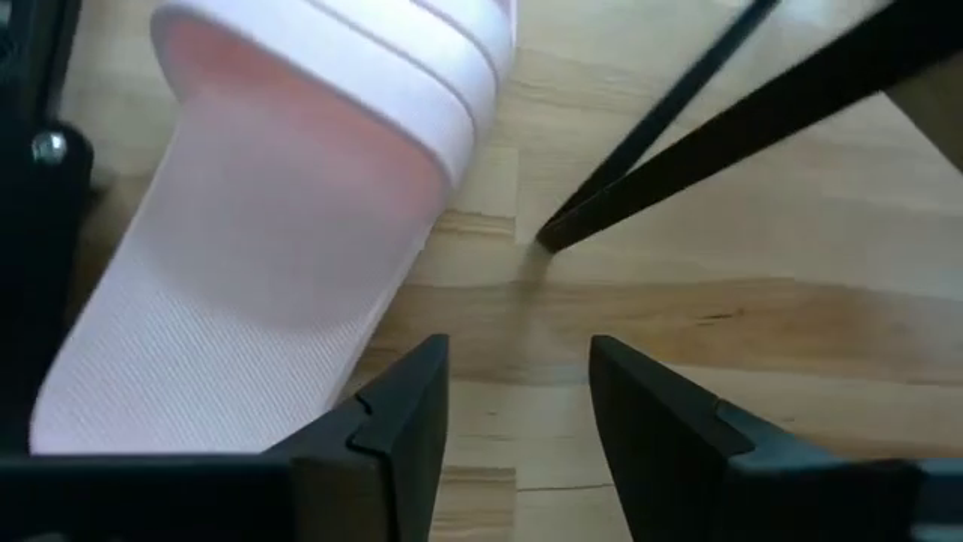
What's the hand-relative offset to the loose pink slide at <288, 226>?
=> You'd move 2.9 inches to the left, 0.7 inches up and 2.2 inches forward.
